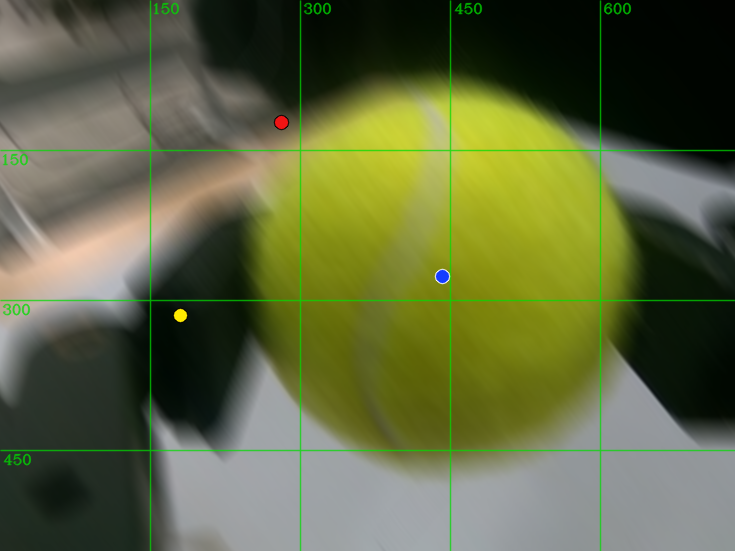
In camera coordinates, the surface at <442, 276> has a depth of 7.3 centimeters.
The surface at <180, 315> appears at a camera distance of 7.6 centimeters.
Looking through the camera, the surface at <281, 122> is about 205.4 centimeters away.
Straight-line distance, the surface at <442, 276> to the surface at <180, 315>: 4.0 centimeters.
